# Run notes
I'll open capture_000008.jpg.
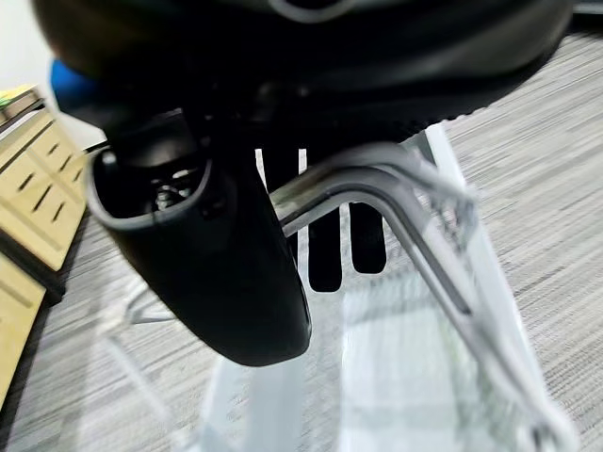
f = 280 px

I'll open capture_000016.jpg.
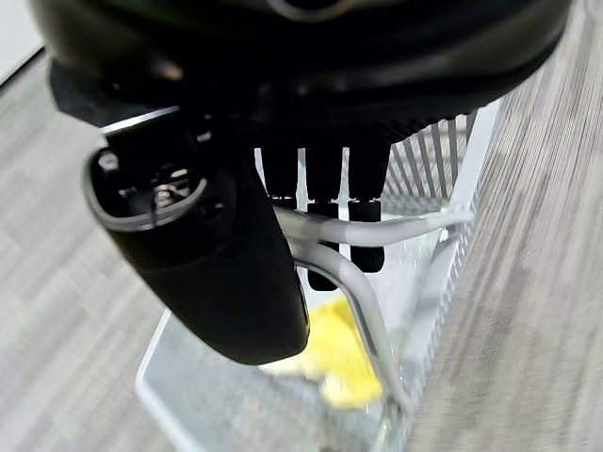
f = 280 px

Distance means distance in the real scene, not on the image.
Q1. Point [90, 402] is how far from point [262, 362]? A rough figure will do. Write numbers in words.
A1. Eight hundred fifty-one millimetres

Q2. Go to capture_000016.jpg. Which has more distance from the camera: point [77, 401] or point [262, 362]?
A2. Point [77, 401]

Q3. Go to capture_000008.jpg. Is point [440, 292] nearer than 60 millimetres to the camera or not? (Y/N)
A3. N

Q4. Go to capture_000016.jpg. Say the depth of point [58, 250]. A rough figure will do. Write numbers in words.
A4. Nine hundred sixty-three millimetres

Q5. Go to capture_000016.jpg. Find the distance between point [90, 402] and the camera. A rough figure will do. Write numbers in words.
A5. Six hundred eighty-three millimetres

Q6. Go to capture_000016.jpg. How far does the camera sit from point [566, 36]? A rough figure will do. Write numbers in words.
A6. Eight hundred two millimetres

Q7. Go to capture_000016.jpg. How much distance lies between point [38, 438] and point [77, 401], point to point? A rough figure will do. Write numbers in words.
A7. One hundred twenty-four millimetres

